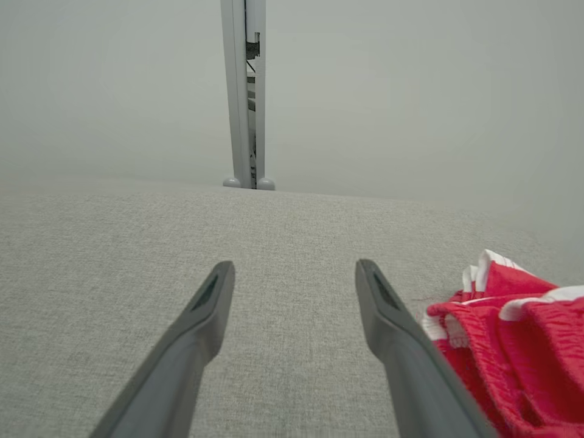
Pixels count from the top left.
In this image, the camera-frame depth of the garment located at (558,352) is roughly 12.3 cm.
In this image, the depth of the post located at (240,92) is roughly 48.7 cm.
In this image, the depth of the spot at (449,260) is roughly 26.4 cm.
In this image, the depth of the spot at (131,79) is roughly 47.7 cm.
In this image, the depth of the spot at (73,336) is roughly 17.2 cm.
